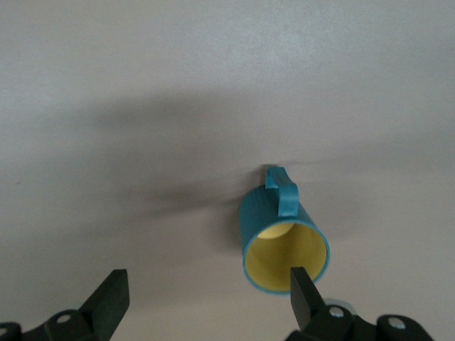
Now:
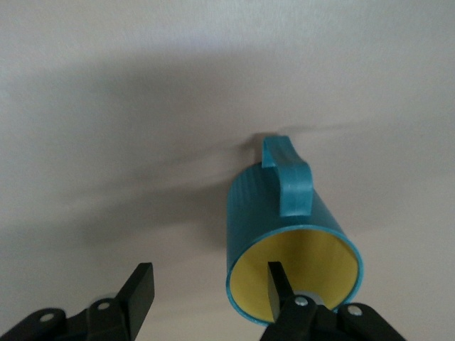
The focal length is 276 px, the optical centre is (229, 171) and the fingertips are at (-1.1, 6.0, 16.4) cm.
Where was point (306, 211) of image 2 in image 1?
[294, 213]
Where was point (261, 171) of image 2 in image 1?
[265, 190]
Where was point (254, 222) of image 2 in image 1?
[262, 220]
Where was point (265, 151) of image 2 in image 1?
[268, 177]
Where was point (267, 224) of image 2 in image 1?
[270, 220]
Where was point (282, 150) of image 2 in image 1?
[280, 176]
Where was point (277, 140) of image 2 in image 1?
[277, 169]
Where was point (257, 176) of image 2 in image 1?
[262, 194]
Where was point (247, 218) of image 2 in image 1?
[257, 219]
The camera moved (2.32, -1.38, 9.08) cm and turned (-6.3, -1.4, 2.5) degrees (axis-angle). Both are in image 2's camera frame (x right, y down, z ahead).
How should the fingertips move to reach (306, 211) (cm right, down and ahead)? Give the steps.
In image 1: (294, 213)
Lens distortion: small
Corrected for the turn = (294, 213) rotated by (6.3, 1.4, -2.5) degrees = (302, 180)
Shift in y = 180 - 211 = -31 px
Pixels from centre = 180 - 171 = 9 px
Depth = (focal length * move down - pixels from centre * move ahead) / shift = (276 * (-1.38) - 9 * 9.08) / (-31) = (-380.88 - 81.72) / (-31) = -462.6 / (-31) = 14.9 cm
Right of the camera = (x - centre x) * depth / focal length = (306 - 229) * 14.9 / 276 = 4.2 cm
Down from the camera = (y - centre y) * depth / focal length = (211 - 171) * 14.9 / 276 = 2.2 cm
Offset = (right, down, depth) - fingertips = (4.2, 2.2, 14.9) - (-1.1, 6.0, 16.4) = (5.3, -3.8, -1.5) cm
Between the fingers? no
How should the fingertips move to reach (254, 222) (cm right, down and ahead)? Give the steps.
In image 1: (262, 220)
Lens distortion: small
Corrected for the turn = (262, 220) rotated by (6.3, 1.4, -2.5) degrees = (270, 188)
Shift in y = 188 - 222 = -34 px
Pixels from centre = 188 - 171 = 17 px
Depth = (focal length * move down - pixels from centre * move ahead) / shift = (276 * (-1.38) - 17 * 9.08) / (-34) = (-380.88 - 154.36) / (-34) = -535.24 / (-34) = 15.7 cm
Right of the camera = (x - centre x) * depth / focal length = (254 - 229) * 15.7 / 276 = 1.4 cm
Down from the camera = (y - centre y) * depth / focal length = (222 - 171) * 15.7 / 276 = 2.9 cm
Offset = (right, down, depth) - fingertips = (1.4, 2.9, 15.7) - (-1.1, 6.0, 16.4) = (2.5, -3.1, -0.7) cm
Between the fingers? no
